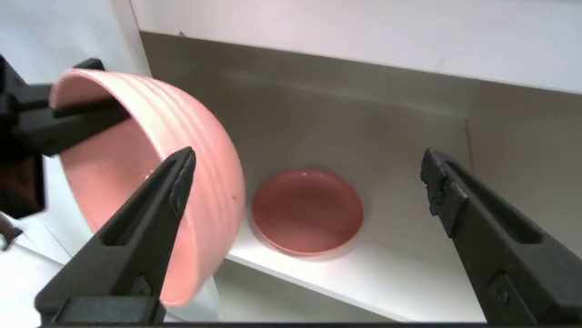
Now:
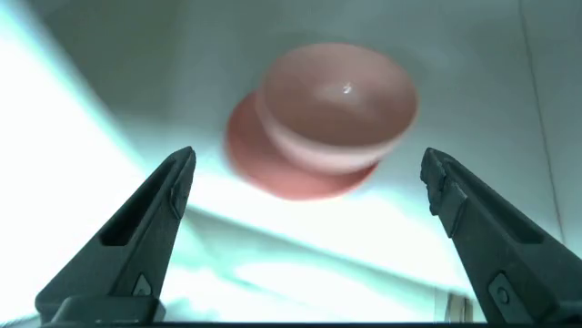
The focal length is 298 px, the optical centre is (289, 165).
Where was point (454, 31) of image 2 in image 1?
[416, 144]
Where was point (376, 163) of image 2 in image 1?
[357, 232]
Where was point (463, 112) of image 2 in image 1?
[419, 201]
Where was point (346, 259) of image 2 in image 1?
[335, 298]
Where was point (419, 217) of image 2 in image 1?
[386, 271]
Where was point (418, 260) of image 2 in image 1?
[385, 300]
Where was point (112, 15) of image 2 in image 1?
hidden
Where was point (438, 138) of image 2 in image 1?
[401, 218]
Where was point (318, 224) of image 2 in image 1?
[317, 273]
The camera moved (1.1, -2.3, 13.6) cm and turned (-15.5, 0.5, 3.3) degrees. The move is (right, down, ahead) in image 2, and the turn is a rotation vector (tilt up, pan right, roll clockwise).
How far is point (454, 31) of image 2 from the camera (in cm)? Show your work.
Match in image 1: (416, 144)
Lens distortion: small
Without the rotation = (416, 144) rotated by (15.5, -0.5, -3.3) degrees = (417, 52)
Disparity in x = 417 - 454 = -37 px
Pixels from centre = 417 - 289 = 128 px
Depth = (focal length * move right - pixels from centre * move ahead) / disparity = (298 * 1.1 - 128 * 13.6) / (-37) = (327.8 - 1740.8) / (-37) = -1413 / (-37) = 38.2 cm
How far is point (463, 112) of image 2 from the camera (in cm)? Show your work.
Match in image 1: (419, 201)
Lens distortion: small
Without the rotation = (419, 201) rotated by (15.5, -0.5, -3.3) degrees = (416, 112)
Disparity in x = 416 - 463 = -47 px
Pixels from centre = 416 - 289 = 127 px
Depth = (focal length * move right - pixels from centre * move ahead) / disparity = (298 * 1.1 - 127 * 13.6) / (-47) = (327.8 - 1727.2) / (-47) = -1399.4 / (-47) = 29.8 cm
